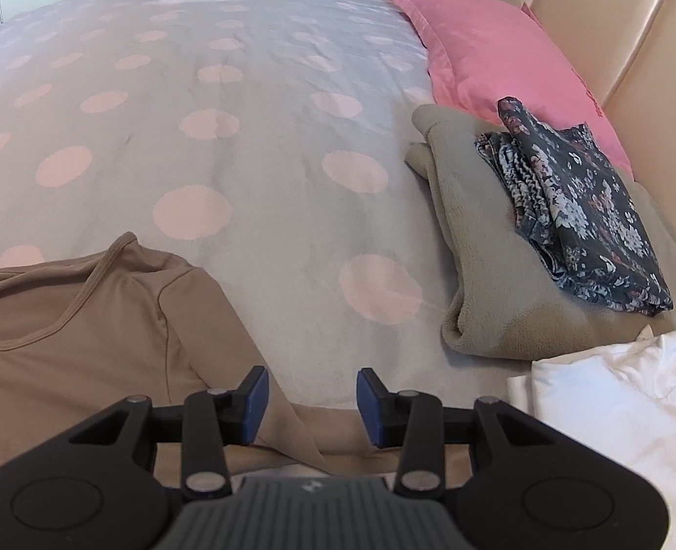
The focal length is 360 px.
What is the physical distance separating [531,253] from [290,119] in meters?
0.320

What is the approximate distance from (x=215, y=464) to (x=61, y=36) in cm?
100.8

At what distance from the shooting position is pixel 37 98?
37.9 centimetres

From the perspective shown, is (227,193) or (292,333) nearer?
(292,333)

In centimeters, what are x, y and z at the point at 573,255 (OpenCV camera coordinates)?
(18.8, -1.7, 24.7)

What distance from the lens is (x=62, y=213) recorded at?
27.5 centimetres

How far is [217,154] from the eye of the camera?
36.2cm

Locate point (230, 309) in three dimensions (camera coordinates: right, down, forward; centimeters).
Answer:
(-7.6, 2.5, 25.1)

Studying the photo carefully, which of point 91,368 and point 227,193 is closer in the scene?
point 91,368

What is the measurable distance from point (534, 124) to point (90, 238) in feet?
1.521

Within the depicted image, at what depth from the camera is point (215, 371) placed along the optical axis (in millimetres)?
225

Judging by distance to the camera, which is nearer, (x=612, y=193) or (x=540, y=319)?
(x=540, y=319)

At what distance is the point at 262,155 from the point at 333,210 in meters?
0.106

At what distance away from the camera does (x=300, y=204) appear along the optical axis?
13.44 inches

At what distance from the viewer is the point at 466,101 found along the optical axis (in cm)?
56.1

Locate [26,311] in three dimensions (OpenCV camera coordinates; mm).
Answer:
(-248, 27, 212)

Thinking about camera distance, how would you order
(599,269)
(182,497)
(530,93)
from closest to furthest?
1. (182,497)
2. (599,269)
3. (530,93)

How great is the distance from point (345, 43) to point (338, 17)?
0.225m

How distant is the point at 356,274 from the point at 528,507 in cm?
26.5

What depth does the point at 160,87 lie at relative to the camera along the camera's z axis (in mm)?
431

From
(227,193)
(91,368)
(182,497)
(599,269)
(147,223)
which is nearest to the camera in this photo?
(182,497)

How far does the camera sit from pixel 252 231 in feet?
1.020

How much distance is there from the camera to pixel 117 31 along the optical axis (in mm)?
559
